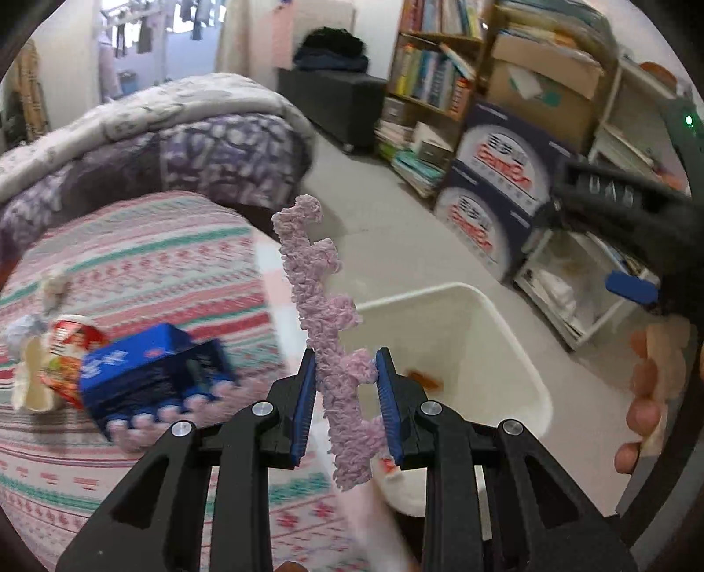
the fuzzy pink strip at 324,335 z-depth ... 0.12 meters.
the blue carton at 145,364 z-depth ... 0.16 meters.
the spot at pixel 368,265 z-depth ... 0.72 meters.
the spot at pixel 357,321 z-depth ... 0.13 meters.
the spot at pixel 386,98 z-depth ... 0.96 meters.
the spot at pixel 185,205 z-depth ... 0.37 meters.
